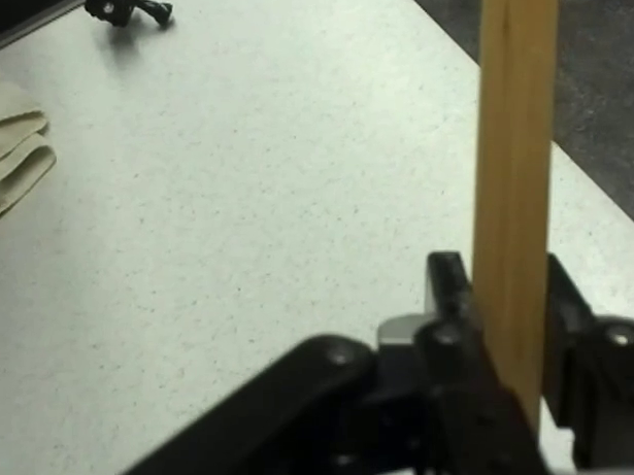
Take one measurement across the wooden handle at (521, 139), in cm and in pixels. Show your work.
Physical size ≈ 1.3 cm
Endpoints: (478, 138), (551, 141)
Size in pixels = √((551 - 478)² + (141 - 138)²) = 73 px
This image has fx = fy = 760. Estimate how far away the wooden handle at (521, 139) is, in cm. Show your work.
Distance = focal length · physical size / size in pixels = 760 · 1.3 / 73 = 13.5 cm
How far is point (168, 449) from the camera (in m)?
0.099
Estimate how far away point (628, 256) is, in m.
0.357
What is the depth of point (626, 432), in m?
0.104
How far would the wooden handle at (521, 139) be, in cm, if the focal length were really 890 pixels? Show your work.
Distance = focal length · physical size / size in pixels = 890 · 1.3 / 73 = 15.8 cm
